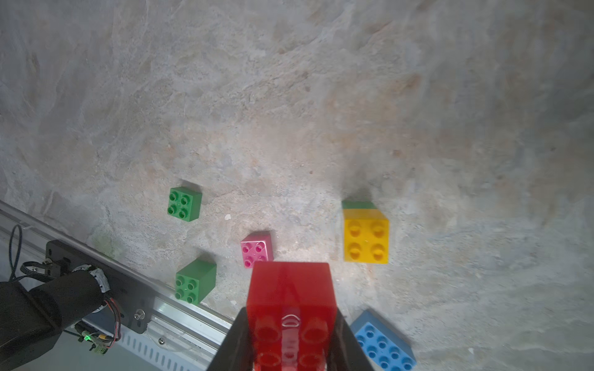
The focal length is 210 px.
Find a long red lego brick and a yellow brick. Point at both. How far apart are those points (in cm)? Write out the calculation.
Long red lego brick: at (289, 298), depth ≈ 7.7 cm
Yellow brick: at (365, 240), depth ≈ 15.7 cm
Offset across the image ≈ 5.8 cm
Depth offset = 15.7 - 7.7 = 8.0 cm
Total distance = sqrt(offset across the image^2 + depth offset^2) = sqrt(5.8^2 + 8.0^2) = 9.9 cm
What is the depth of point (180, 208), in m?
0.262
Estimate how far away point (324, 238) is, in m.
0.245
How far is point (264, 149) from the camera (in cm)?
24.6
